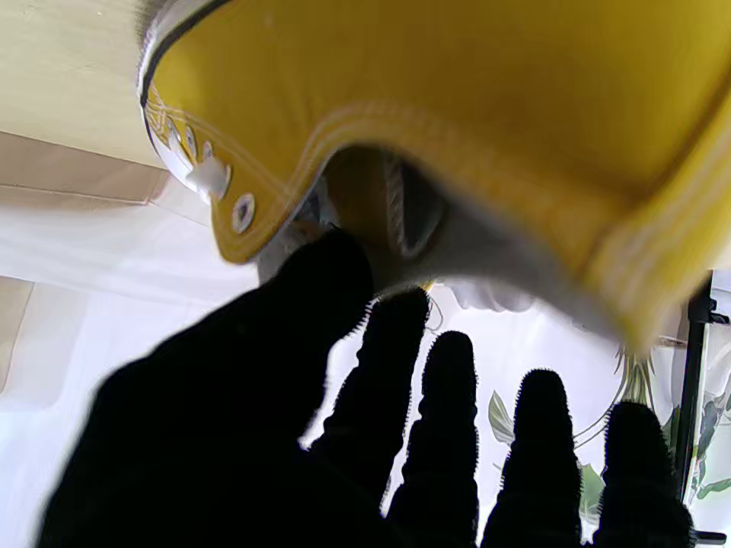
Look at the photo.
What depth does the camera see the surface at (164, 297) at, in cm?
49.8 centimetres, roughly.
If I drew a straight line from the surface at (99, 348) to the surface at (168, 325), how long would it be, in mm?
Around 76 millimetres.
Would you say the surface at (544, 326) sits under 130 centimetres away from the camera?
Yes.
